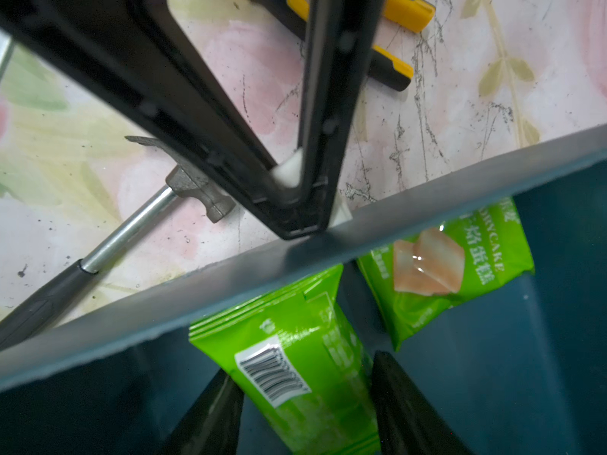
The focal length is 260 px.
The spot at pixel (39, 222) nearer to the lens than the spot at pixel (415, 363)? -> No.
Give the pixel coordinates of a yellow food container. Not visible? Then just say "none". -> none
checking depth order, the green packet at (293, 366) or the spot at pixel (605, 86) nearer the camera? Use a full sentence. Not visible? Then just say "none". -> Of the green packet at (293, 366) and the spot at pixel (605, 86), the shallower in depth is the green packet at (293, 366).
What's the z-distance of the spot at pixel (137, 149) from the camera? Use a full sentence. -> In this image, the depth of the spot at pixel (137, 149) is roughly 15.5 cm.
